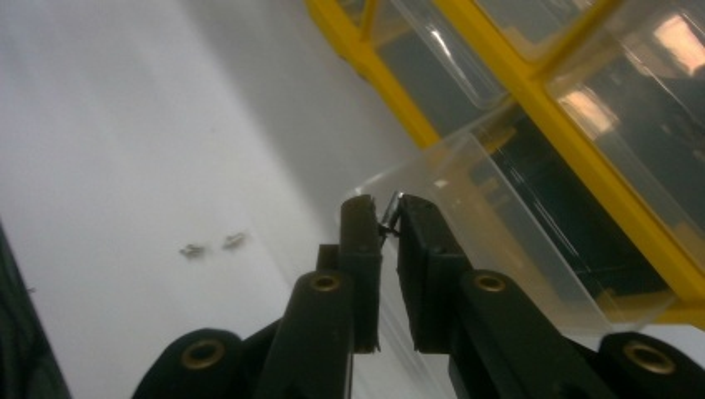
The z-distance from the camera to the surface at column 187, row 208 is 10 in.
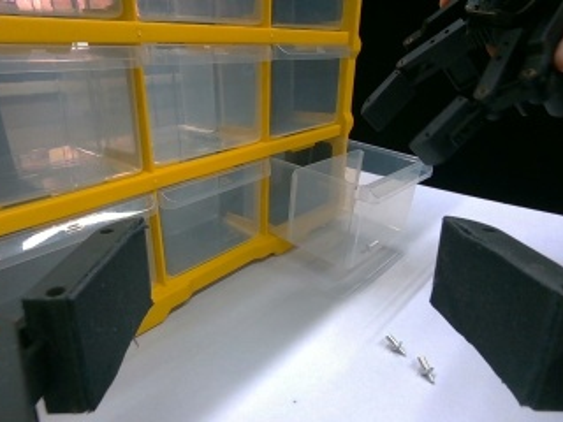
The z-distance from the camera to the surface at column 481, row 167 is 35 in.
